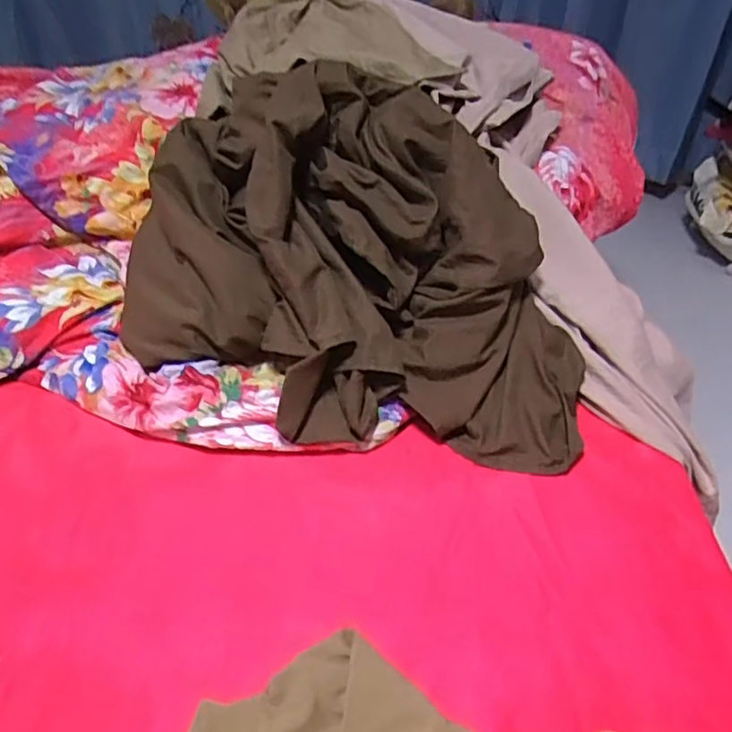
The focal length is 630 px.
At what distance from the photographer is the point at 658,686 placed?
513mm

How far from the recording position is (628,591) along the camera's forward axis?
1.906ft

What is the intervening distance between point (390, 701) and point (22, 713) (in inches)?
11.50

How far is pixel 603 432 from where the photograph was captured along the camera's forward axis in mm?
688

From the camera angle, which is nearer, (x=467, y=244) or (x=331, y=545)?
(x=331, y=545)

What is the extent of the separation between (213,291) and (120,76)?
546mm

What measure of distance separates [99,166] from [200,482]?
47.8cm

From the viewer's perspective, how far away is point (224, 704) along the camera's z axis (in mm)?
479

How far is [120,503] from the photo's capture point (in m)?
0.613

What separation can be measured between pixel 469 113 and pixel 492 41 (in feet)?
0.582

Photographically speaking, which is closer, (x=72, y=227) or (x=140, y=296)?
(x=140, y=296)

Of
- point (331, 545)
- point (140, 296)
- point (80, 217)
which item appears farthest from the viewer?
point (80, 217)

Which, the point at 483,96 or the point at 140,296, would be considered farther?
the point at 483,96

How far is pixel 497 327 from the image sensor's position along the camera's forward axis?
707 millimetres

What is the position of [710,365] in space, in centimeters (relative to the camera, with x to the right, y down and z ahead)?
(104.8, -0.1, 191.7)

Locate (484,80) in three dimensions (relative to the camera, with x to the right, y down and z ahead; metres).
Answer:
(0.169, -0.407, 0.898)

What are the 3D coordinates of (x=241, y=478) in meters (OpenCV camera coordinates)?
(-0.129, 0.116, 0.653)

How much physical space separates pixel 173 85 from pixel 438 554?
770 millimetres

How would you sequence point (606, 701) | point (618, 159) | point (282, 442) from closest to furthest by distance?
point (606, 701) < point (282, 442) < point (618, 159)

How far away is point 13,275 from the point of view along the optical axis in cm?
79.2

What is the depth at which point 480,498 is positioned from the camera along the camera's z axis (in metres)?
0.638

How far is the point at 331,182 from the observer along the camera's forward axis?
0.691 meters

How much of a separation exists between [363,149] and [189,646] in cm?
53.6
